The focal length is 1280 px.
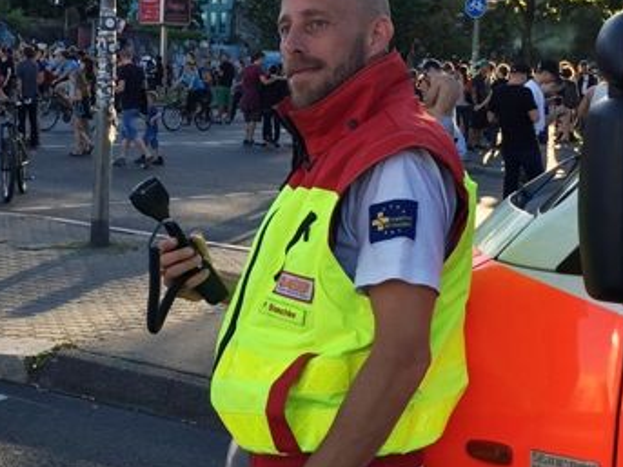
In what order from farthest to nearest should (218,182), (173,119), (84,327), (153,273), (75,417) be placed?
(173,119) → (218,182) → (84,327) → (75,417) → (153,273)

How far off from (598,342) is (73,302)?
660 centimetres

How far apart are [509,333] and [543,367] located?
0.09 metres

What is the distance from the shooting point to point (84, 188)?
1571 centimetres

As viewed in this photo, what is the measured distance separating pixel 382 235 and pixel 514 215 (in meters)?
0.63

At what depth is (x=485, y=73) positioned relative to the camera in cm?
2719

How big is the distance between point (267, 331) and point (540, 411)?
457mm

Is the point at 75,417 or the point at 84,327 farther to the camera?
the point at 84,327

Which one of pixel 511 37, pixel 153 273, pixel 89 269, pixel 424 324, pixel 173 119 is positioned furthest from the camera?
pixel 511 37

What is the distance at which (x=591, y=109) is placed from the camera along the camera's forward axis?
1.91 m

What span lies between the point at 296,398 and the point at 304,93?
55 centimetres

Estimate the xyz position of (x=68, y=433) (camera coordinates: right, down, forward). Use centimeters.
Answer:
(-110, 91, 578)

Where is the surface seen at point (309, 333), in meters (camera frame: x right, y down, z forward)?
(0.00, 0.16, 2.11)

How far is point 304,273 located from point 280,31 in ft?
1.53

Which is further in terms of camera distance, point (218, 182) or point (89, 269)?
point (218, 182)

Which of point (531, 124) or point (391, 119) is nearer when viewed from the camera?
point (391, 119)

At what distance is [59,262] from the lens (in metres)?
9.82

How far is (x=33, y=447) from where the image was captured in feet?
18.1

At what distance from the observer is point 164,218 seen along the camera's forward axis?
2.71 m

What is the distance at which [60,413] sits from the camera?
612cm

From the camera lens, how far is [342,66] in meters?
2.27

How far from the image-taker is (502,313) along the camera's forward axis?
216 centimetres

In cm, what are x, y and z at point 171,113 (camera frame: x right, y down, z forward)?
(-342, -293, 3120)
